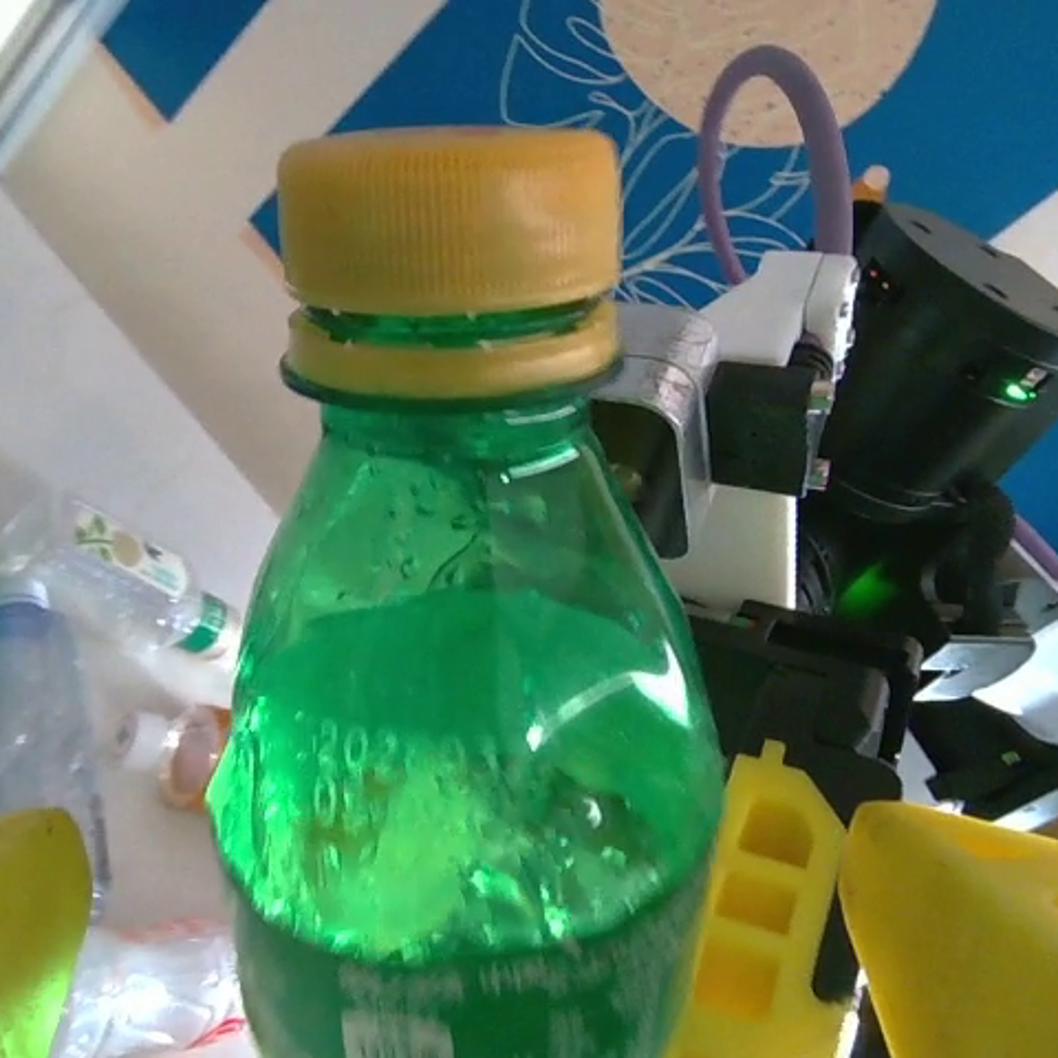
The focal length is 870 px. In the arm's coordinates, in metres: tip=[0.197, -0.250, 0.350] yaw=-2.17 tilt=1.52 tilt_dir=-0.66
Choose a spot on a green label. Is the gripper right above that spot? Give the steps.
Green label: pixel (602, 997)
Where the gripper would land: (463, 850)
Offset right in the image ~ 0.011 m
Offset up in the image ~ -0.016 m
Image right, in the arm's axes = (cos(yaw), sin(yaw)) = (cos(-2.17), sin(-2.17)) = (-0.564, -0.826)
Image up, in the arm's axes = (-sin(yaw), cos(yaw)) = (0.826, -0.564)
Move = offset right * image right + offset up * image up = 0.011 * (-0.564, -0.826) + (-0.016) * (0.826, -0.564) = (-0.019, 0.000) m
New position = tip + move = (0.197, -0.250) + (-0.019, 0.000) = (0.178, -0.250) m
Distance to move = sqrt((-0.019)**2 + 0.000**2) = 0.019 m
Lined up (within 0.02 m)? 0.019 < 0.02, so yes
